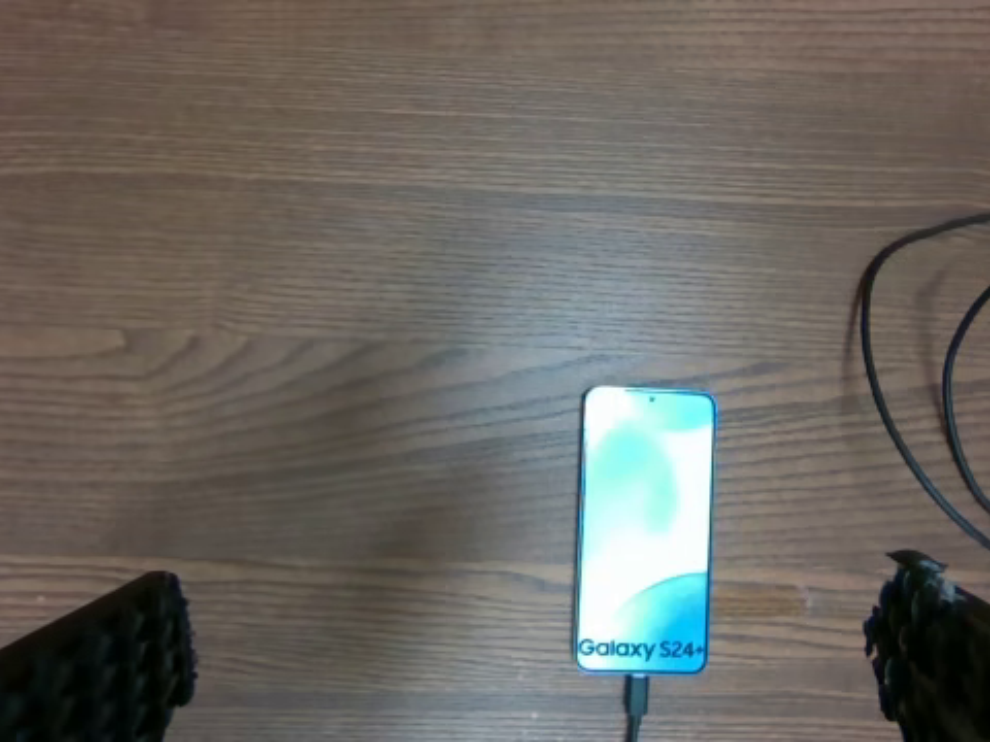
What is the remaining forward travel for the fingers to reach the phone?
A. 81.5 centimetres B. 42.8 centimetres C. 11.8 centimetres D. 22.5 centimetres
D
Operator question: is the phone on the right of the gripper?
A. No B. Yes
B
